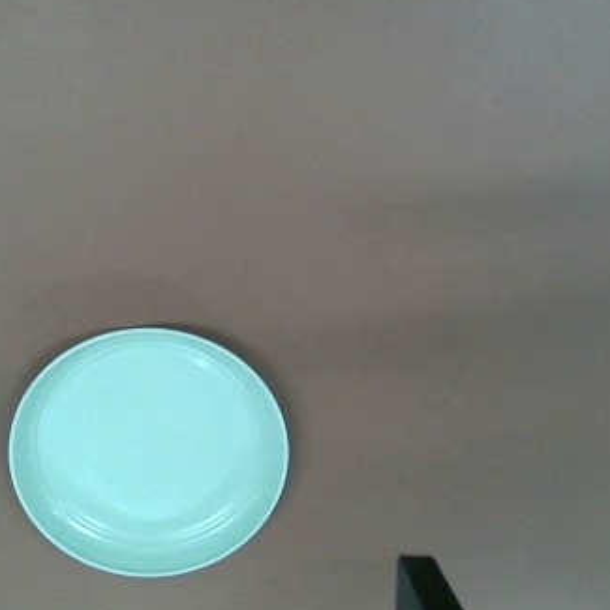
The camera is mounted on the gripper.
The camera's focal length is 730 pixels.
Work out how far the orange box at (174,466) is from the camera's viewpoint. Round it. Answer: Not found
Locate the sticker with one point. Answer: Sticker not visible
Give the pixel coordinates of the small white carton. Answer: Can't see any small white carton
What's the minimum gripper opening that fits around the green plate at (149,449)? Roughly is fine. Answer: ~199 millimeters
